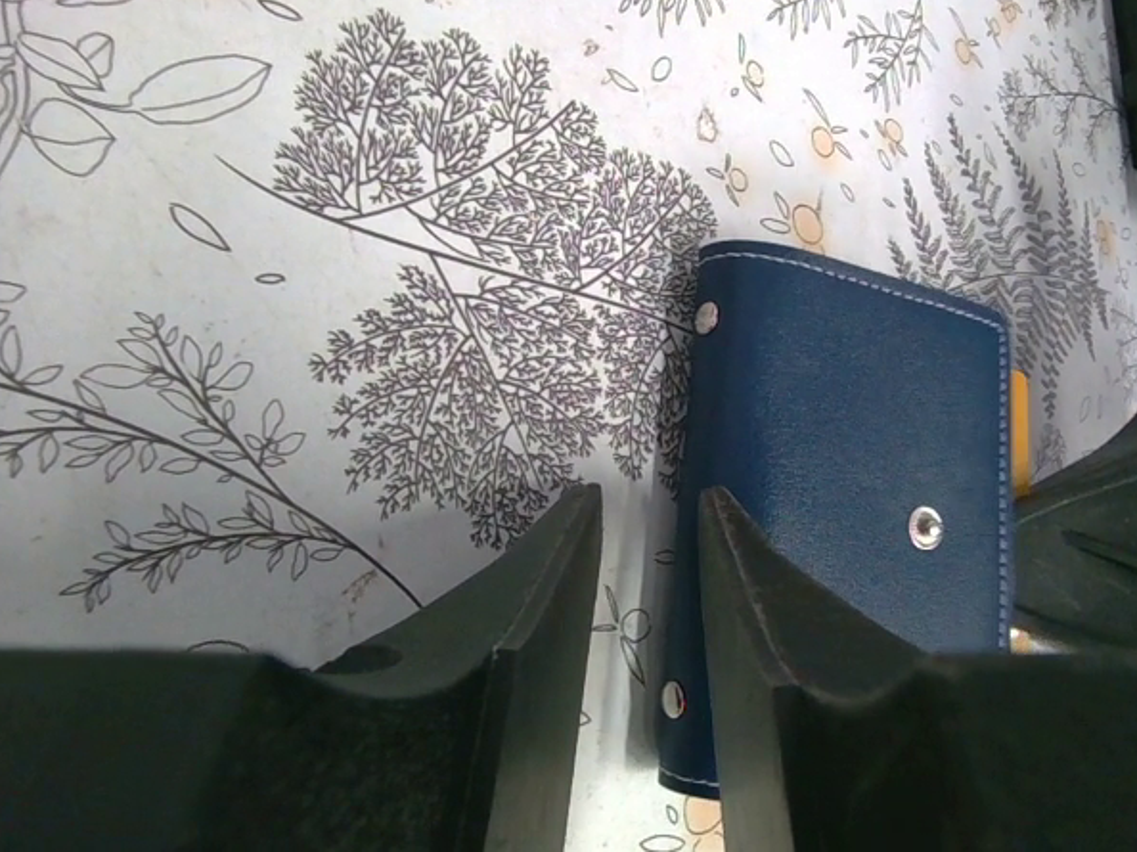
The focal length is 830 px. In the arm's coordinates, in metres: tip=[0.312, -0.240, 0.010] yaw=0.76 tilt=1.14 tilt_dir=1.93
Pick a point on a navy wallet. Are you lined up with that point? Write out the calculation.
Navy wallet: at (850, 374)
Spot straight below the gripper: (615, 504)
Gap right in the image ≈ 0.040 m
Gap up in the image ≈ 0.026 m
Image right, in the arm's axes = (cos(yaw), sin(yaw)) = (cos(0.76), sin(0.76)) = (0.725, 0.689)
Image up, in the arm's axes = (-sin(yaw), cos(yaw)) = (-0.689, 0.725)
Move = gap right * image right + gap up * image up = 0.040 * (0.725, 0.689) + 0.026 * (-0.689, 0.725) = (0.011, 0.046) m
Target = tip + move = (0.312, -0.240) + (0.011, 0.046) = (0.323, -0.194) m
Distance to move = sqrt(0.011^2 + 0.046^2) = 0.047 m
Lined up (within 0.02 m)? 0.047 >= 0.02, so no
